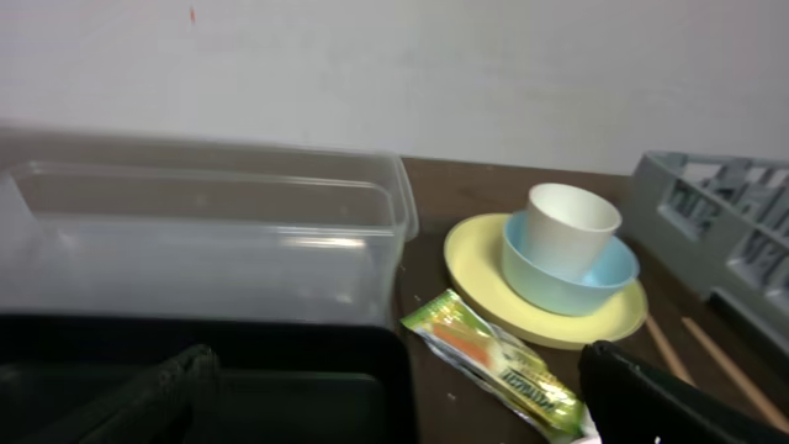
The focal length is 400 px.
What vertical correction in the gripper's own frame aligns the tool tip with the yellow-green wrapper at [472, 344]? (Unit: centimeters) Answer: 14.5 down
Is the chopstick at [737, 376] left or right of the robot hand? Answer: right
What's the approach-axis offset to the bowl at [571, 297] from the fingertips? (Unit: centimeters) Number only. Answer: 19.8
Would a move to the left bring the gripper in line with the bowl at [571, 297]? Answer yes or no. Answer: no
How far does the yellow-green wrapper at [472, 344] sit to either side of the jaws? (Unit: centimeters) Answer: 5.8 to the right
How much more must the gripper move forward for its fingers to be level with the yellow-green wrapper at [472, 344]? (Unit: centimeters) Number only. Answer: 16.2
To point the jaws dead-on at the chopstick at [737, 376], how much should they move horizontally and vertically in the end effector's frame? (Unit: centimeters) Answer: 27.3 to the right / 17.8 down
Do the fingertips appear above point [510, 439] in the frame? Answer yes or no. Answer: yes
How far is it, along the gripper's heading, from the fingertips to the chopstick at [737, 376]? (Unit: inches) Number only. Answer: 6.3
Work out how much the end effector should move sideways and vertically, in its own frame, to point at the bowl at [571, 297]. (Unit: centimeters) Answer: 14.4 to the right / 12.8 down
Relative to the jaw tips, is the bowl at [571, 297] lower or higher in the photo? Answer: higher
